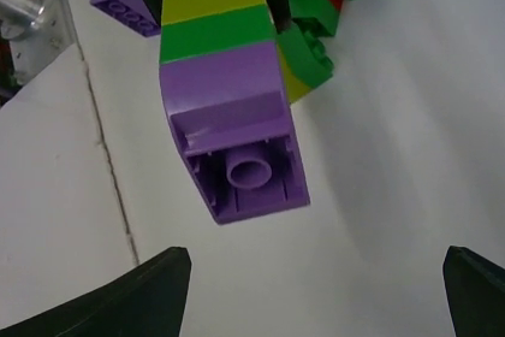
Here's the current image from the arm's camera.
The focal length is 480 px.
Q: Compute the depth of the green brick at (217, 33) in camera coordinates.
A: About 5 inches.
Q: Using depth, how far is the green brick at (217, 33) from the purple lego at (227, 111)?
A: About 1 inch.
